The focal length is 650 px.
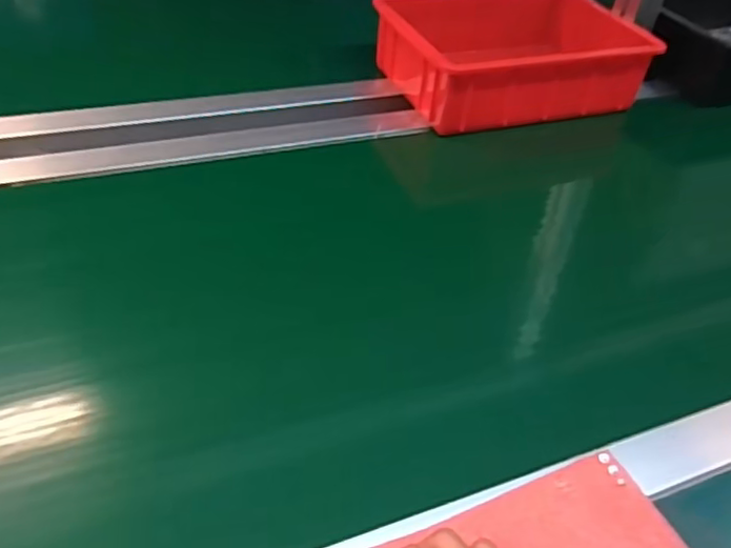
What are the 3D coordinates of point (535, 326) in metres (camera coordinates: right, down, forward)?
(0.294, 0.090, 1.124)

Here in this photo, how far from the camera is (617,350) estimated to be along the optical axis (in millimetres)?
1493

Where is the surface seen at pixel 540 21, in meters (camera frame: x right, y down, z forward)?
(0.236, -0.341, 0.868)

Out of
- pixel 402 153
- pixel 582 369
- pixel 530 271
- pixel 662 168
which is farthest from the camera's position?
pixel 582 369

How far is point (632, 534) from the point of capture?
0.375 m

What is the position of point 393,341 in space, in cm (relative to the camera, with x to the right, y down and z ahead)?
(4.1, 9.6, 93.4)

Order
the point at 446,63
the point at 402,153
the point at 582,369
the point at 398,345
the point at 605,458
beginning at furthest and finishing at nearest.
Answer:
1. the point at 582,369
2. the point at 398,345
3. the point at 402,153
4. the point at 446,63
5. the point at 605,458

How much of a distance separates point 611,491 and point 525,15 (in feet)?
2.230

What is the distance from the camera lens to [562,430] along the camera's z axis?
1476mm

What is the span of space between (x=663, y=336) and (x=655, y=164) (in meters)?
0.440

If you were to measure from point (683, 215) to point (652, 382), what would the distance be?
41.7cm

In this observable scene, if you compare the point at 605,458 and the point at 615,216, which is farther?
the point at 615,216

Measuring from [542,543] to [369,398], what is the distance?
0.541m

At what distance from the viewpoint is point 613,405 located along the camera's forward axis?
1.506 m

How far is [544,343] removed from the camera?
148.1cm

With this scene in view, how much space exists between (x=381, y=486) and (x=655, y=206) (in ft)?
2.740

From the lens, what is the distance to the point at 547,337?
147.9 cm

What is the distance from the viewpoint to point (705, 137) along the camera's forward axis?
118.5 cm

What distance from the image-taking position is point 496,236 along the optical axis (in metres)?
0.993

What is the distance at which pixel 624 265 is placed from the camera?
1.415m

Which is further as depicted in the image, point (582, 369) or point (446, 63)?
point (582, 369)

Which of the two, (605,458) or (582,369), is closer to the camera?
(605,458)

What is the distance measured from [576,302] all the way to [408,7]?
0.896m
